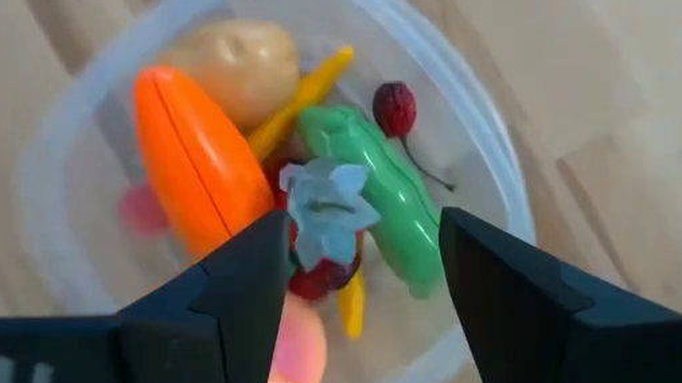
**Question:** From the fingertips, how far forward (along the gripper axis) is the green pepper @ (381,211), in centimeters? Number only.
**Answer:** 5.2

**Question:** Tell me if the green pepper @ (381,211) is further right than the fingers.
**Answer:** Yes.

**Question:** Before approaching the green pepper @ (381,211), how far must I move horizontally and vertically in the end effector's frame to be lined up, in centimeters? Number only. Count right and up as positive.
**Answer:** 1.1, -2.4

